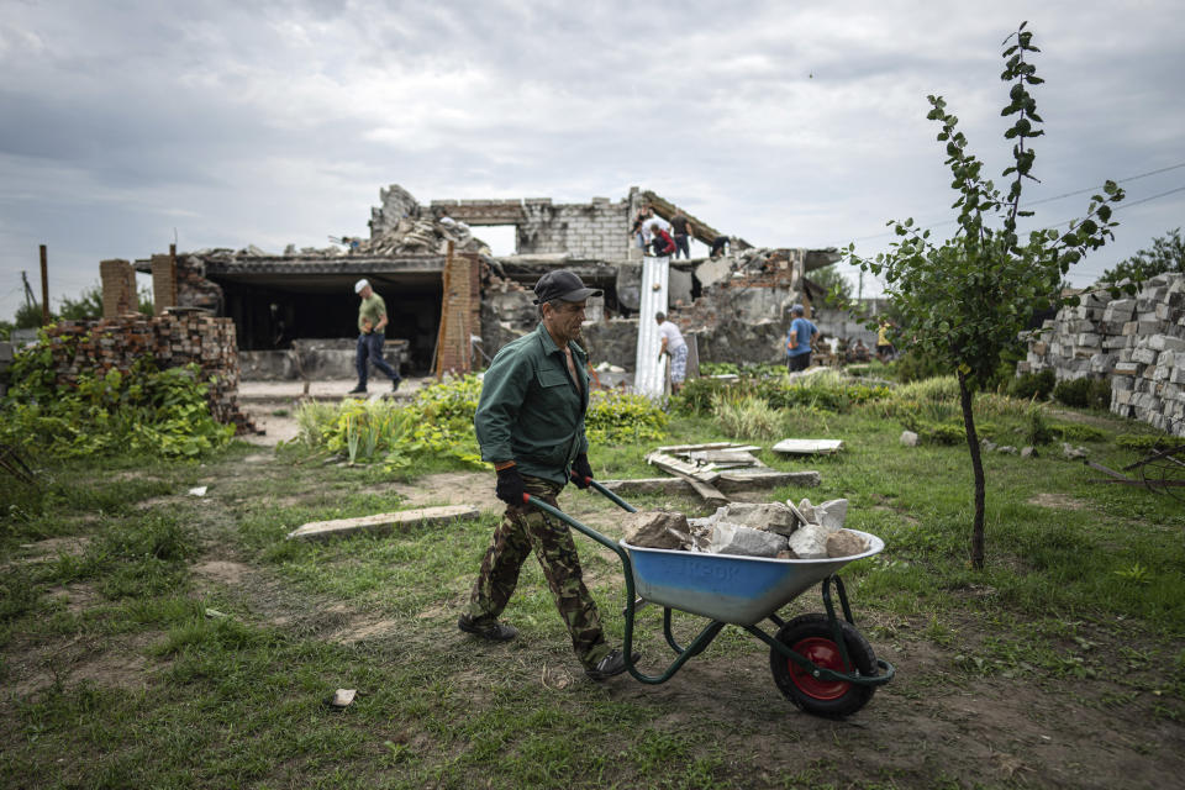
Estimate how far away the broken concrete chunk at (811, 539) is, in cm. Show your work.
Edge pixels: (788, 541), (827, 541)
Physical size ≈ 14.6 cm
Apparent size = 827 − 788 = 39 px
Focal length ≈ 650 px
Depth = focal length × physical size ÷ apparent size = 650 × 14.6 ÷ 39 = 243.3 cm
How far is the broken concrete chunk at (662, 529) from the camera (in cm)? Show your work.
Edge pixels: (624, 527), (690, 533)
Physical size ≈ 26.8 cm
Apparent size = √((690 − 624)² + (533 − 527)²) = 66 px
Depth = focal length × physical size ÷ apparent size = 650 × 26.8 ÷ 66 = 263.9 cm
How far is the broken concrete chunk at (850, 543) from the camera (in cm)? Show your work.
Edge pixels: (826, 550), (868, 544)
Physical size ≈ 15.7 cm
Apparent size = √((868 − 826)² + (550 − 544)²) = 42 px
Depth = focal length × physical size ÷ apparent size = 650 × 15.7 ÷ 42 = 243.0 cm
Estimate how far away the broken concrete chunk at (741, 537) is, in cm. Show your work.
Edge pixels: (709, 536), (786, 544)
Physical size ≈ 28.9 cm
Apparent size = √((786 − 709)² + (544 − 536)²) = 77 px
Depth = focal length × physical size ÷ apparent size = 650 × 28.9 ÷ 77 = 244.0 cm
